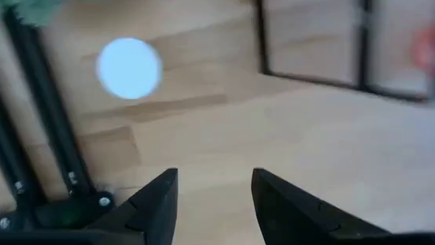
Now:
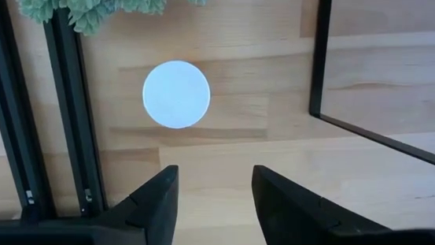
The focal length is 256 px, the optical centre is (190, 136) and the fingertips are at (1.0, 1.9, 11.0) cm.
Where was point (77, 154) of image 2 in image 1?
[55, 141]
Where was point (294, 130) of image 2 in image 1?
[249, 90]
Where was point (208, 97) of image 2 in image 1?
[162, 71]
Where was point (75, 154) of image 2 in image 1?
[53, 142]
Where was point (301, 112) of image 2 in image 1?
[253, 72]
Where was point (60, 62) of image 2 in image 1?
[22, 58]
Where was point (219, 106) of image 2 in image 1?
[175, 78]
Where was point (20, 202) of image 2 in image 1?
[12, 195]
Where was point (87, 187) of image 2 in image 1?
[71, 171]
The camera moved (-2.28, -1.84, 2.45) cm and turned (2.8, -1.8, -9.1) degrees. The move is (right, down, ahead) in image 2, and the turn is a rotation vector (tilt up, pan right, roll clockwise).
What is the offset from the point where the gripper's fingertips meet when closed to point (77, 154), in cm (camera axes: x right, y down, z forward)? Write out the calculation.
Match in image 1: (55, 141)
Lens distortion: small
Corrected for the turn = (55, 141) rotated by (-2.8, 1.8, 9.1) degrees = (65, 133)
Disparity in y = 133 − 154 = -21 px
Pixels from centre = 133 − 136 = -3 px
Depth = (focal length × move down − pixels from centre × move ahead) ÷ disparity = (256 × (-1.84) − (-3) × 2.45) ÷ (-21) = (-471.04 − (-7.35)) ÷ (-21) = -463.69 ÷ (-21) = 22.1 cm
Right of the camera = (x − centre x) × depth ÷ focal length = (77 − 190) × 22.1 ÷ 256 = -9.8 cm
Down from the camera = (y − centre y) × depth ÷ focal length = (154 − 136) × 22.1 ÷ 256 = 1.6 cm
From the fingertips = (right, down, depth) − fingertips = (-9.8, 1.6, 22.1) − (1.0, 1.9, 11.0) = (-10.8, -0.3, 11.1) cm
Between the fingers? no
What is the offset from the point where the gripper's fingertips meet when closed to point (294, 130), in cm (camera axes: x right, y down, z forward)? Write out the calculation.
Match in image 1: (249, 90)
Lens distortion: small
Corrected for the turn = (249, 90) rotated by (-2.8, 1.8, 9.1) degrees = (263, 113)
Disparity in x = 263 − 294 = -31 px
Pixels from centre = 263 − 190 = 73 px
Depth = (focal length × move right − pixels from centre × move ahead) ÷ disparity = (256 × (-2.28) − 73 × 2.45) ÷ (-31) = (-583.68 − 178.85) ÷ (-31) = -762.53 ÷ (-31) = 24.6 cm
Right of the camera = (x − centre x) × depth ÷ focal length = (294 − 190) × 24.6 ÷ 256 = 10.0 cm
Down from the camera = (y − centre y) × depth ÷ focal length = (130 − 136) × 24.6 ÷ 256 = -0.6 cm
From the fingertips = (right, down, depth) − fingertips = (10.0, -0.6, 24.6) − (1.0, 1.9, 11.0) = (9.0, -2.5, 13.6) cm
Between the fingers? no
